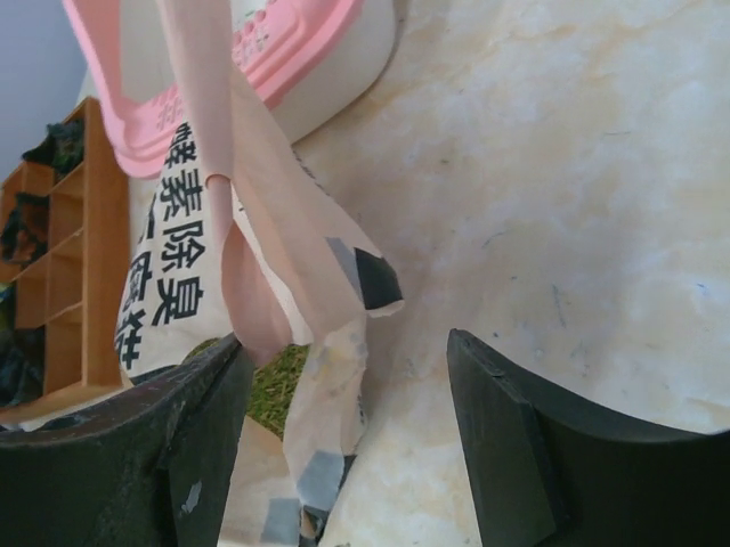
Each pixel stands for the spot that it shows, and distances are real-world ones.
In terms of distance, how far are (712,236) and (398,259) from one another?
174 millimetres

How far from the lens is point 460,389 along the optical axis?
0.131 metres

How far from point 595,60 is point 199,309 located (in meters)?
0.257

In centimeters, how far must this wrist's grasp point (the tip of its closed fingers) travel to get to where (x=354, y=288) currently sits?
3.6

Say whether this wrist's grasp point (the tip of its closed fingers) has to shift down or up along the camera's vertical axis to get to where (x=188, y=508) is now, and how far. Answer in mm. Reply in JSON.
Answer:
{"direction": "down", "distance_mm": 28}

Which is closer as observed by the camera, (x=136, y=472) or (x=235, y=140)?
(x=136, y=472)

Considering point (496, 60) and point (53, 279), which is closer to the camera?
point (496, 60)

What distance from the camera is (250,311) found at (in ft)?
0.479

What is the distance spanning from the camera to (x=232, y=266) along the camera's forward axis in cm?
14.8

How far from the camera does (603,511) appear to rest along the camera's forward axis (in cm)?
6.0

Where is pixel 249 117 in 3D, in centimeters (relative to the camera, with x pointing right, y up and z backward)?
(-4.6, 6.3, -17.6)

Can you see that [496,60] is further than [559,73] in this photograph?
Yes

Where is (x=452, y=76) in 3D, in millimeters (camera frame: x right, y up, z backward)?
(61, 139, -309)

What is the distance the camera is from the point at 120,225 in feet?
1.667

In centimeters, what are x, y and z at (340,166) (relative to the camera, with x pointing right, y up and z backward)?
(-1.9, 8.7, -35.2)

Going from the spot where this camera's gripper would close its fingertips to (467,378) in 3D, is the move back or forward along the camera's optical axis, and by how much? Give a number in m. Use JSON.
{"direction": "back", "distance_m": 0.026}

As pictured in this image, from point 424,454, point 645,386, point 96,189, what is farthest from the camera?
point 96,189

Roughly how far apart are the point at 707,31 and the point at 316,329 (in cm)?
25.3

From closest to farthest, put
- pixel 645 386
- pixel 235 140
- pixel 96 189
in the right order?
1. pixel 235 140
2. pixel 645 386
3. pixel 96 189

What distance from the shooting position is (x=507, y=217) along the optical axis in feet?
0.892

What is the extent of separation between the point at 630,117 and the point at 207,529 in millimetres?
272

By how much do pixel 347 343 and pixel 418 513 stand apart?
0.152 metres

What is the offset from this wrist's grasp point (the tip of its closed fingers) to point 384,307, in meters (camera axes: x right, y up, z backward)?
(0.012, 0.007, -0.046)

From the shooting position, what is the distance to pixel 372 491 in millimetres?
292

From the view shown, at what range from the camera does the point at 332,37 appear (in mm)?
265

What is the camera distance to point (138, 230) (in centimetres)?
50.4

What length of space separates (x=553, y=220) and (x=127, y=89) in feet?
1.194
